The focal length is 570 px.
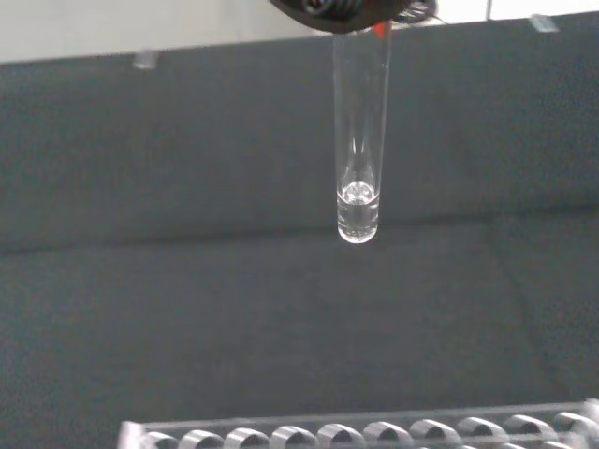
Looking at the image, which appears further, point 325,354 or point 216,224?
point 216,224

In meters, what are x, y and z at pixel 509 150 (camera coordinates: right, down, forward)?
(0.196, -0.072, 0.545)

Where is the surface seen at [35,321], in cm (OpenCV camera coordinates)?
(-20.6, 7.4, 44.6)

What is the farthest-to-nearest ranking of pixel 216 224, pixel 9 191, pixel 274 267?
pixel 9 191
pixel 216 224
pixel 274 267

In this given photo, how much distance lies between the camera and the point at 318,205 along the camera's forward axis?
511 millimetres

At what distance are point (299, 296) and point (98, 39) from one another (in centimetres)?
137.6

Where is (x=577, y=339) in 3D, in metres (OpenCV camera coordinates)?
(0.192, 0.079, 0.402)

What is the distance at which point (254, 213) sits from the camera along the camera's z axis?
1.672 ft

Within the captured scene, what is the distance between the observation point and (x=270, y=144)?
1.892ft

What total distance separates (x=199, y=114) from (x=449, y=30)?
327 millimetres

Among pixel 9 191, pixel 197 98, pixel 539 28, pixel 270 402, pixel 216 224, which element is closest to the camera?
pixel 270 402

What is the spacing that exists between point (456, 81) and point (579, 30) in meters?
0.186

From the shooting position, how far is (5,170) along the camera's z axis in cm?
57.6

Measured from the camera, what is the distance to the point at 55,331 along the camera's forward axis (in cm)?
43.8

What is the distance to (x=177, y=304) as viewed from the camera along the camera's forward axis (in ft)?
1.465

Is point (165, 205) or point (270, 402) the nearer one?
point (270, 402)

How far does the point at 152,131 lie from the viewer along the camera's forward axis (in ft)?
1.987

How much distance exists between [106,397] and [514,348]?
0.931 feet

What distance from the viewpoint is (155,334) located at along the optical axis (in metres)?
0.429

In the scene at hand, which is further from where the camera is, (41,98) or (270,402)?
(41,98)

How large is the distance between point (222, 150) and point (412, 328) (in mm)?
272

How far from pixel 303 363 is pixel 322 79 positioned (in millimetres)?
364

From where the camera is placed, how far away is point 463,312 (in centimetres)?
42.3
